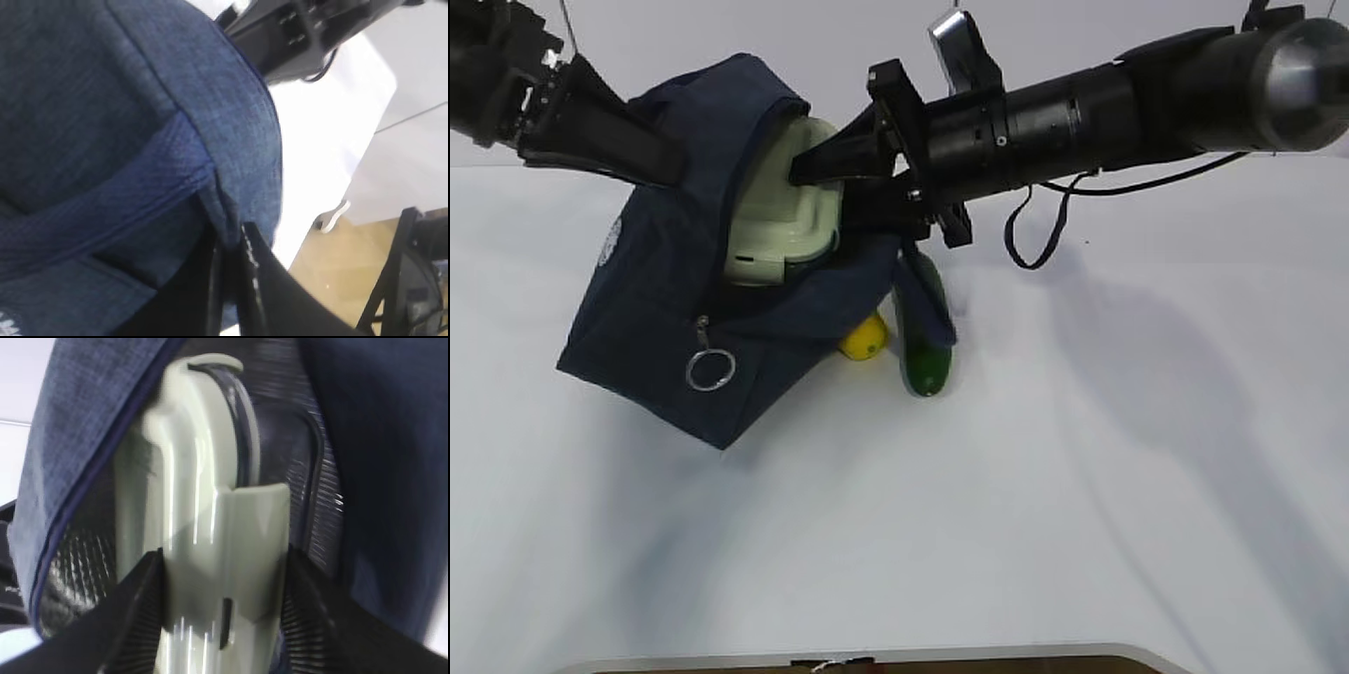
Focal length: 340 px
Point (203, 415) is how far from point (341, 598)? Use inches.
~2.2 inches
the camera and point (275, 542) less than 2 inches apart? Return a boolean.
False
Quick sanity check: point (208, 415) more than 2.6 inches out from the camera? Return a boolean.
True
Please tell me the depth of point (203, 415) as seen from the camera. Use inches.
~3.6 inches
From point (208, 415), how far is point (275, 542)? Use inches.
~1.6 inches
